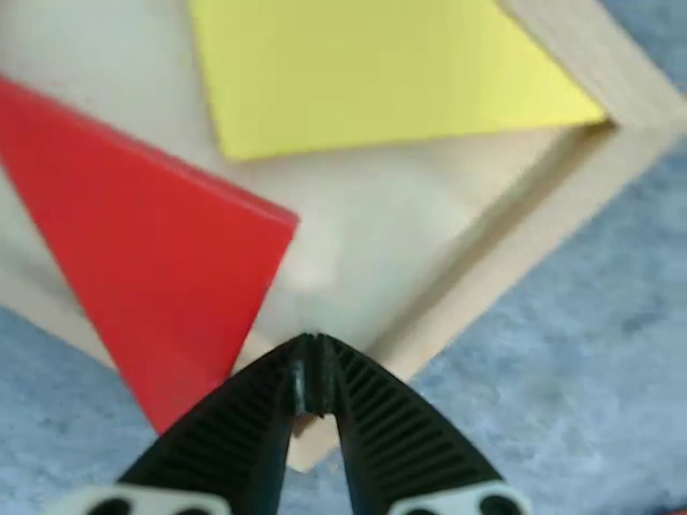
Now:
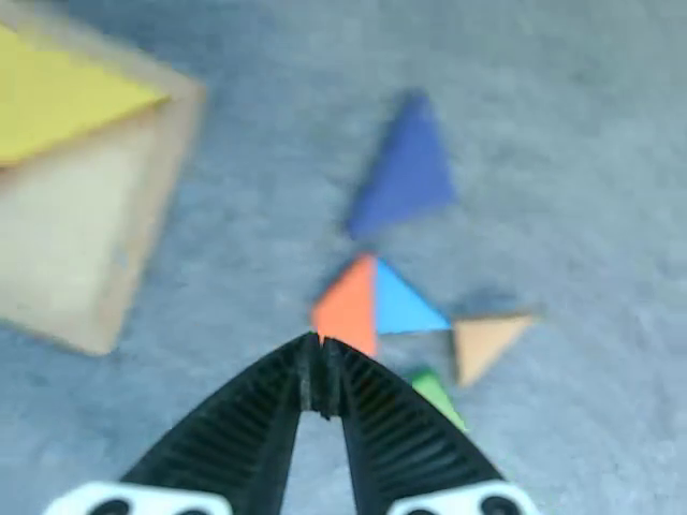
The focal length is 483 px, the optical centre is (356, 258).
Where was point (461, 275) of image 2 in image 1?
out of view
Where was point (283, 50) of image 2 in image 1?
out of view
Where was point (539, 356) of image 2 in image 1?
out of view
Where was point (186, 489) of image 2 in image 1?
on the gripper
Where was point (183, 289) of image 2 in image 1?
hidden
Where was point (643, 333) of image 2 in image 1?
out of view
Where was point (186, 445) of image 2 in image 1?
on the gripper
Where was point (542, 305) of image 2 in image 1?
out of view
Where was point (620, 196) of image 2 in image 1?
out of view
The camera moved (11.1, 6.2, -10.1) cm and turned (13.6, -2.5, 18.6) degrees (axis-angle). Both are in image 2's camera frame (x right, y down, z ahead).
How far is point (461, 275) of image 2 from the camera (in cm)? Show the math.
Same point in image 1: out of view, so can't triangulate
Depth: about 21.8 cm
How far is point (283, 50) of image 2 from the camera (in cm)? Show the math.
Same point in image 1: out of view, so can't triangulate
Depth: about 19.3 cm
